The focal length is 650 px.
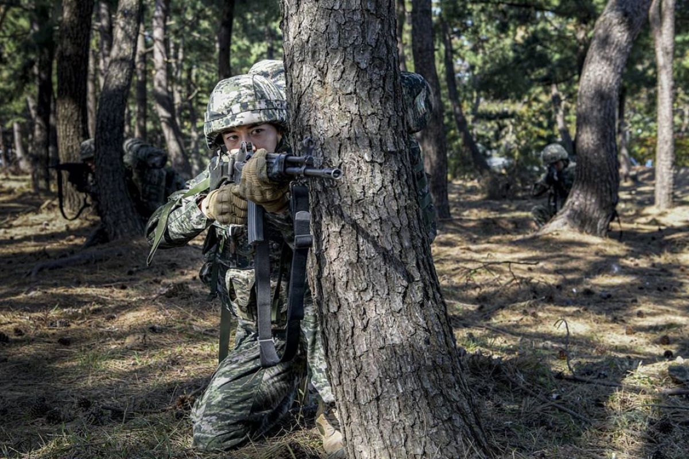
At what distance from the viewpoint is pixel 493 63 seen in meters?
22.9

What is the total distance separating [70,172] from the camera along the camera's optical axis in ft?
30.3

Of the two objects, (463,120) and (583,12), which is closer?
(583,12)

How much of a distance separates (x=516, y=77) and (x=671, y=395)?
54.5ft

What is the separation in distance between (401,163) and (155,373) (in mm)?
2533

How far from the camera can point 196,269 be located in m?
7.29

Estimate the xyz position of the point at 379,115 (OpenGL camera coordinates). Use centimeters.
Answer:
(13, 43, -243)

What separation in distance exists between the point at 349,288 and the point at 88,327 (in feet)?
11.8

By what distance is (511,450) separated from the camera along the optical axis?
9.11ft

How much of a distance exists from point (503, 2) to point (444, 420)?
1440 cm

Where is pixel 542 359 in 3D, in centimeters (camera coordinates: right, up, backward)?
(131, -86, -431)

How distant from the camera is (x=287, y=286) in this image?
3.40m

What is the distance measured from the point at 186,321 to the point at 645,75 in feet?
62.6

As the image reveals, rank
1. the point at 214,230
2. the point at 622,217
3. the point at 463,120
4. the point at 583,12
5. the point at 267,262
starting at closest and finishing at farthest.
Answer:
the point at 267,262 → the point at 214,230 → the point at 622,217 → the point at 583,12 → the point at 463,120

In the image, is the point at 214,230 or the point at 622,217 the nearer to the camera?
the point at 214,230

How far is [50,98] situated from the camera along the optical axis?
15852 mm

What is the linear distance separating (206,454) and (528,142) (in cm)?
1884

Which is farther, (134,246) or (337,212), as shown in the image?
(134,246)

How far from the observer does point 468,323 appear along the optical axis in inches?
216

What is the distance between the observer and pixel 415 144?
3.07 metres

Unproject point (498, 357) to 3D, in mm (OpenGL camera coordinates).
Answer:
(963, -804, -4086)

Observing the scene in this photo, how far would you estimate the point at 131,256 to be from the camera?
25.3 ft

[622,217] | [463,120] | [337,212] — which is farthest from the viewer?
[463,120]
